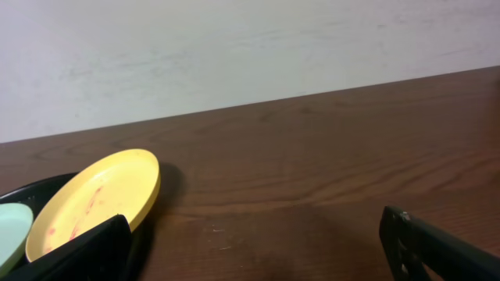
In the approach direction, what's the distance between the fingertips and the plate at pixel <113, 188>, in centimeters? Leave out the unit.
23.6
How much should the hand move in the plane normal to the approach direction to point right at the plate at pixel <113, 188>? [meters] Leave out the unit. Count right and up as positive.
-0.200, -0.150
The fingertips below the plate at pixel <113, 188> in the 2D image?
yes
